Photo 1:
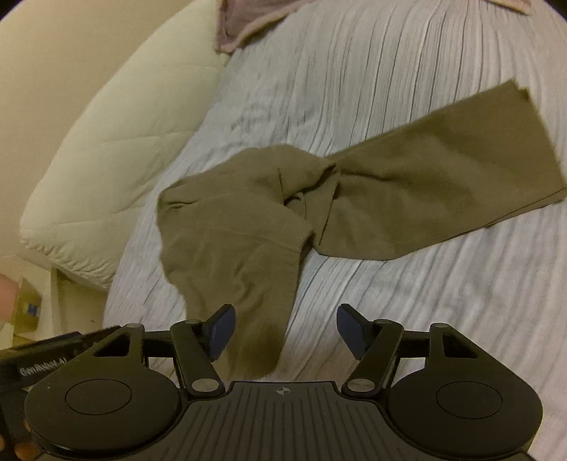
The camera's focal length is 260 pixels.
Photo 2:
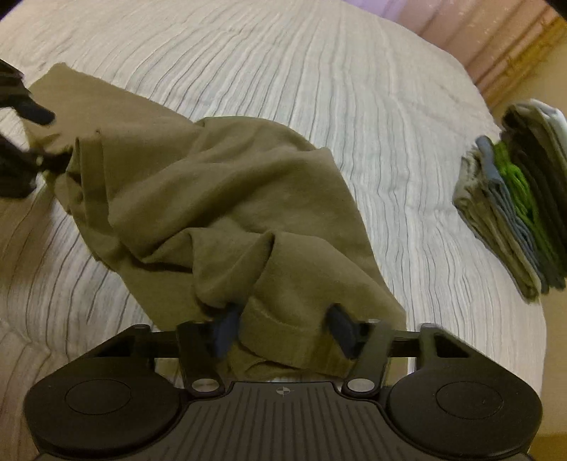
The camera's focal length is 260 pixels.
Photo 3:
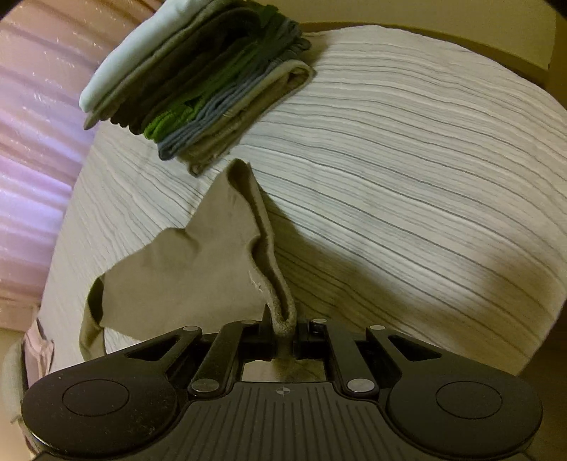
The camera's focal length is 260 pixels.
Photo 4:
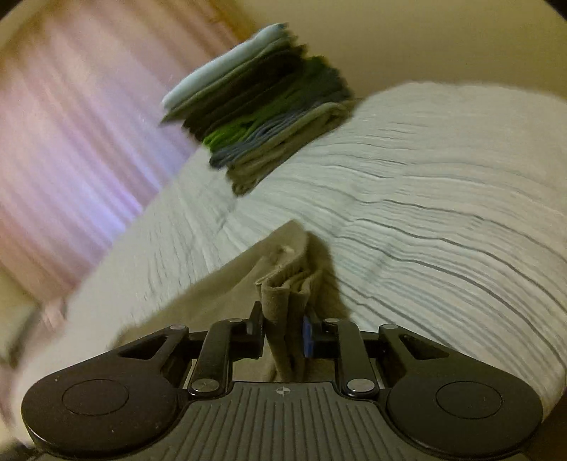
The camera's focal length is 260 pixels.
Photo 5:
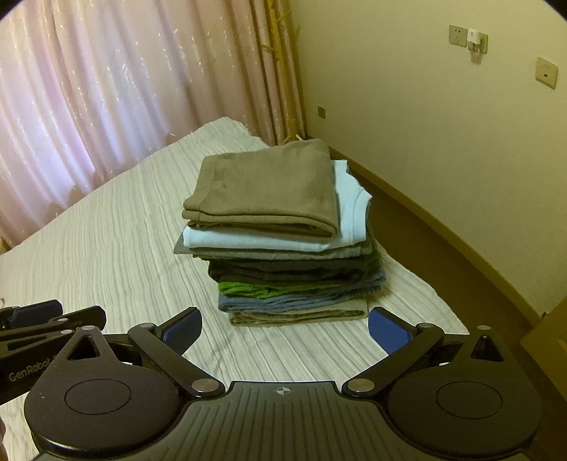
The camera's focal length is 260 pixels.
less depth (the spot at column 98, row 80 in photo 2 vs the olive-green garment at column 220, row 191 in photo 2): the olive-green garment at column 220, row 191 in photo 2
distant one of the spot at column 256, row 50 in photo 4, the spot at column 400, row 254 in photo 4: the spot at column 256, row 50 in photo 4
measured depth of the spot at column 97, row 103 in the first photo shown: 42.7 centimetres
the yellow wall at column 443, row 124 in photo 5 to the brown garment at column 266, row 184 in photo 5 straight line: 104.4 centimetres
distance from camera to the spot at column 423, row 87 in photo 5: 91.8 centimetres
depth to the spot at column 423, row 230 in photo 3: 20.4 centimetres
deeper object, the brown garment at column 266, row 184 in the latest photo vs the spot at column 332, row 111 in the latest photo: the spot at column 332, row 111 in the latest photo
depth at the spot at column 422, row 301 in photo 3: 19.2 centimetres
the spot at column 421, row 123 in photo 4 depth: 24.3 centimetres
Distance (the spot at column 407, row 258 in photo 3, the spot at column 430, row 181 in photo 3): 7.3 centimetres
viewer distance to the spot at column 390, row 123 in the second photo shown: 36.8 centimetres
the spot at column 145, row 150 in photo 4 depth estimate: 136.7 centimetres
